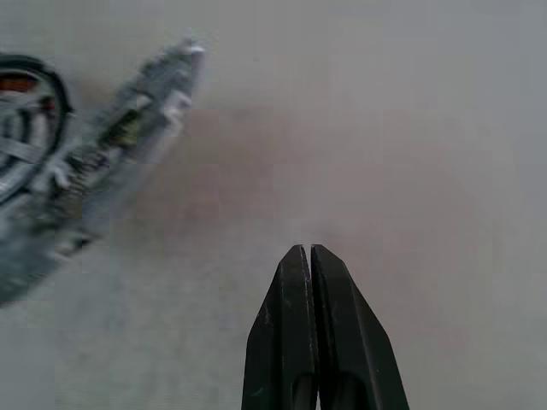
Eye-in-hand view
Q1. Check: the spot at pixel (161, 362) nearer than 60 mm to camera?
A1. no

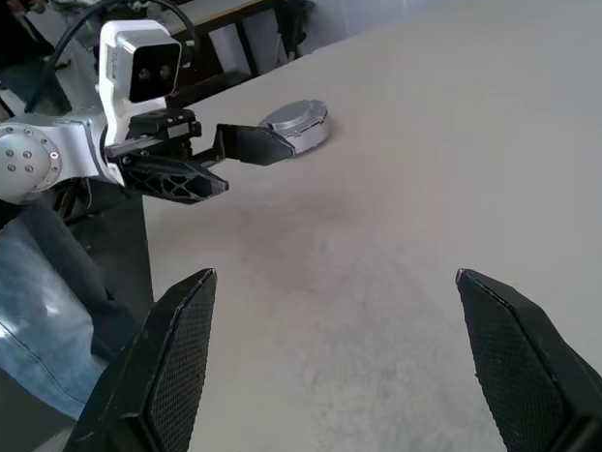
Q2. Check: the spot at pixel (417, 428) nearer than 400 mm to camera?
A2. yes

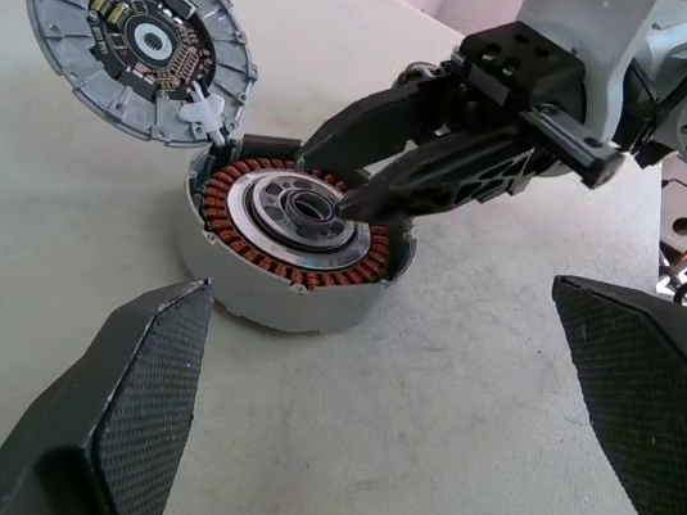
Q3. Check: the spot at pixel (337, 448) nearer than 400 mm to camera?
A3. yes

